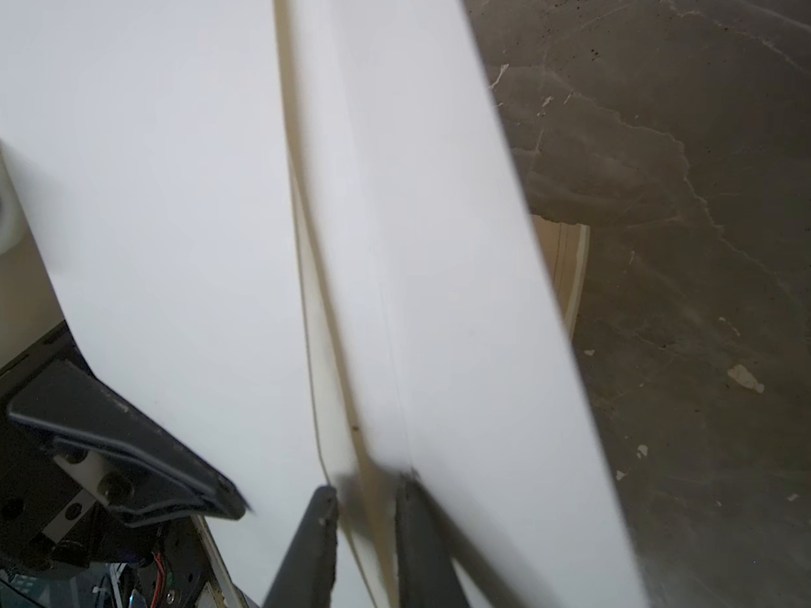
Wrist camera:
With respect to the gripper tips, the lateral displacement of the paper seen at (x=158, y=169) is 4 cm left.
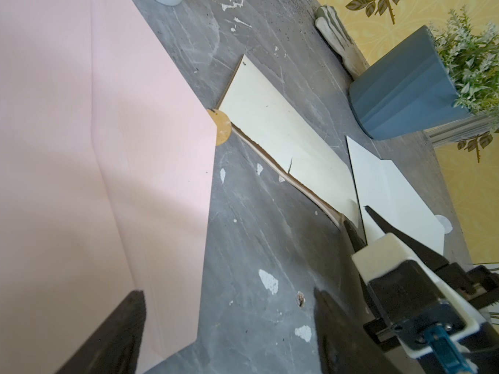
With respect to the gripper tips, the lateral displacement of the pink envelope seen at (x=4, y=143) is 10 cm left.
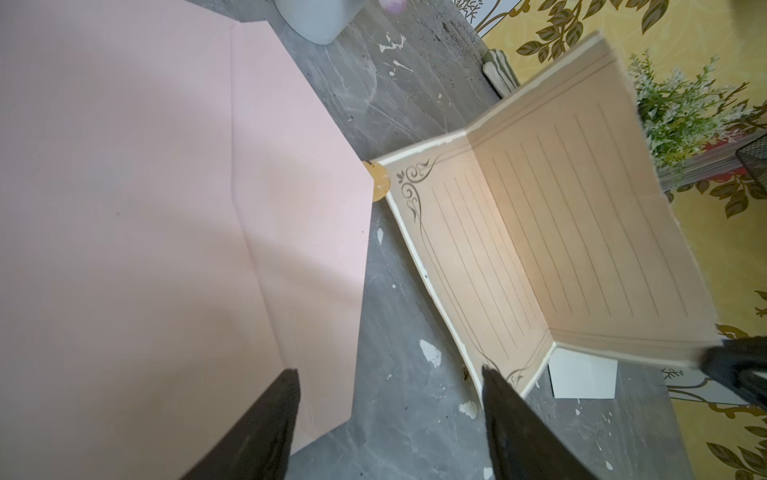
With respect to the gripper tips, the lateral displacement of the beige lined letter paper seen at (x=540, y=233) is 14 cm right.
